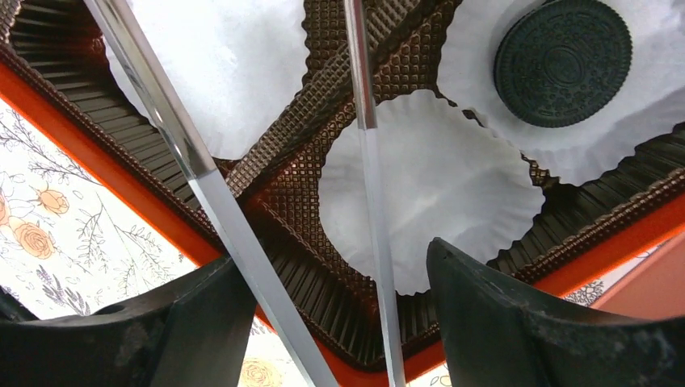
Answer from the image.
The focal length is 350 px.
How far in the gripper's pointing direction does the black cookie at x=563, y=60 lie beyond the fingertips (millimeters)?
41

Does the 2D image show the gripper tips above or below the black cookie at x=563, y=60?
below

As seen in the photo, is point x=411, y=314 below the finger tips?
yes

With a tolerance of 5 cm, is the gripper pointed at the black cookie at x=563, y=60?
no

